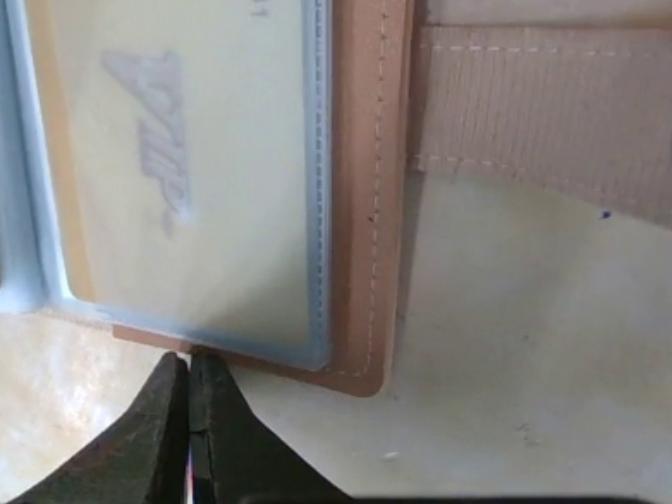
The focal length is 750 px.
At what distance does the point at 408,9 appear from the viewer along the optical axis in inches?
4.36

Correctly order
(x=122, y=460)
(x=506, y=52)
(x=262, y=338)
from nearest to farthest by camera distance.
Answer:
1. (x=122, y=460)
2. (x=506, y=52)
3. (x=262, y=338)

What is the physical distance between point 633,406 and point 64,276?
0.350 feet

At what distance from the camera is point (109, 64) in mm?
125

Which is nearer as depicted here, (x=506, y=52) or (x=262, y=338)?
(x=506, y=52)

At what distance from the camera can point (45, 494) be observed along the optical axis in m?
0.075

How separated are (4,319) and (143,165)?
0.215 feet

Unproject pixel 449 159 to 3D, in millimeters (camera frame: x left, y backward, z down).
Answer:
(-17, -120, -14)

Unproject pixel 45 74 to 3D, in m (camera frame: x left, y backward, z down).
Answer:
(0.054, -0.131, -0.033)

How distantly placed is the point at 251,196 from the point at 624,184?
5.6 cm

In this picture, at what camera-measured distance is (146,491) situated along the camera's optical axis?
7.8 centimetres

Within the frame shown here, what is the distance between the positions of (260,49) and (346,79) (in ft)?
0.047

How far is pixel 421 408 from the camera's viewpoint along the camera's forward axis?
137 millimetres

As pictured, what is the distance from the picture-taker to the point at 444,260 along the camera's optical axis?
126 millimetres

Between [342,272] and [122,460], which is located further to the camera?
[342,272]

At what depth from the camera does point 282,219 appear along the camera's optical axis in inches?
4.90

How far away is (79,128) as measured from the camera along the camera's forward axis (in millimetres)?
132

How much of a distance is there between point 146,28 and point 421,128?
48 mm

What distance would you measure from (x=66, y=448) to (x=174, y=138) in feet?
0.303

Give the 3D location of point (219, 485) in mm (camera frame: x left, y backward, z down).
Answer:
(13, -81, 26)

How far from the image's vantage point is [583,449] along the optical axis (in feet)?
0.424

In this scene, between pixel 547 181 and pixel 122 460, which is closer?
pixel 122 460

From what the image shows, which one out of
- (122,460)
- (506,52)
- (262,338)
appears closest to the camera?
(122,460)
